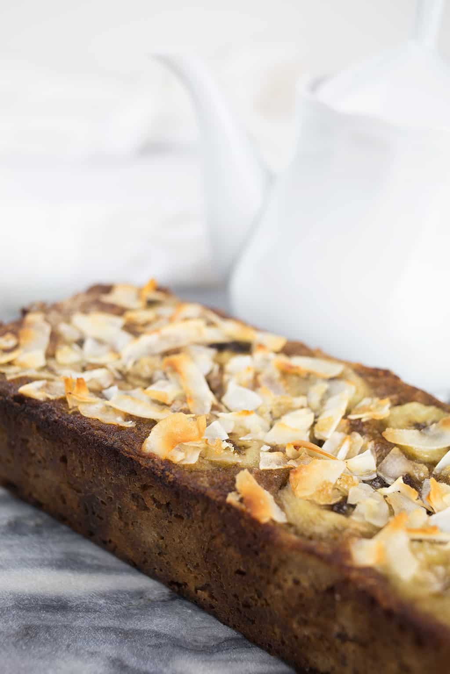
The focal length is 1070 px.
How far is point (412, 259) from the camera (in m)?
0.347
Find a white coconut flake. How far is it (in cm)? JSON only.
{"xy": [241, 398], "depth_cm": 32.2}
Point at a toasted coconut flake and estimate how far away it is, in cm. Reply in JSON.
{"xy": [167, 339], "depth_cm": 35.2}
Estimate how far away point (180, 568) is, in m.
0.300
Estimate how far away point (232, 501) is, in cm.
27.8
